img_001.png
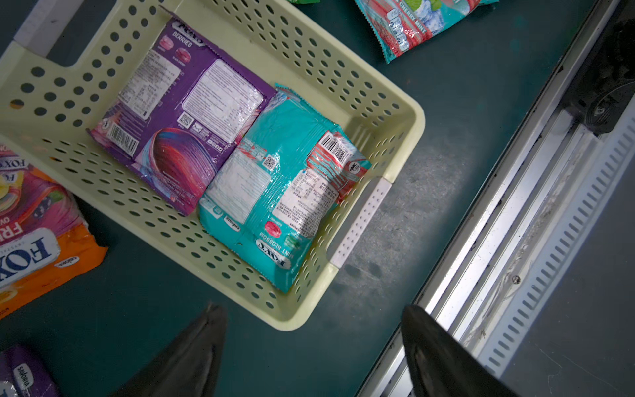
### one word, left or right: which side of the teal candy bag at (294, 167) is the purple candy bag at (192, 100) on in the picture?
left

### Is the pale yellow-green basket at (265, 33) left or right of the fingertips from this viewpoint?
left

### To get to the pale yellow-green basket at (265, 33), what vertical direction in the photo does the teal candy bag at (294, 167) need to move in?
up

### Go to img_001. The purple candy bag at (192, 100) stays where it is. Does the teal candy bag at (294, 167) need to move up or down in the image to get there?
up

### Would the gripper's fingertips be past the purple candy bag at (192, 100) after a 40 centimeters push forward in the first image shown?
yes

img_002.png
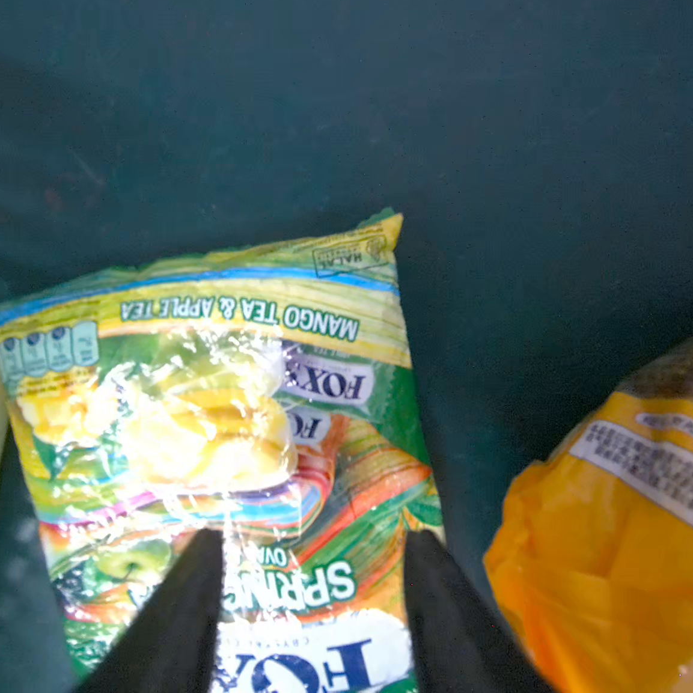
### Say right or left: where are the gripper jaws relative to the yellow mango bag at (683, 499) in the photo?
left

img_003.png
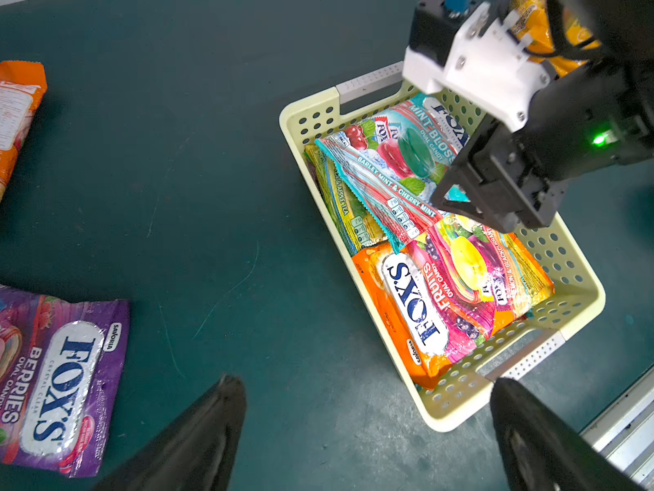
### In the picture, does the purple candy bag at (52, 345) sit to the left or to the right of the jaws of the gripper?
left

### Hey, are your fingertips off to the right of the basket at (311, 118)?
yes

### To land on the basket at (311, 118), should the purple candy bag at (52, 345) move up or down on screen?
up

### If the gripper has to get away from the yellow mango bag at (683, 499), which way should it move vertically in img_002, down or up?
down

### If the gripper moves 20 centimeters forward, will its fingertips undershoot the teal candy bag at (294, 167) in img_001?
no

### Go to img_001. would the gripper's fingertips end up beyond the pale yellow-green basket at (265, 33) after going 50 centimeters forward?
yes

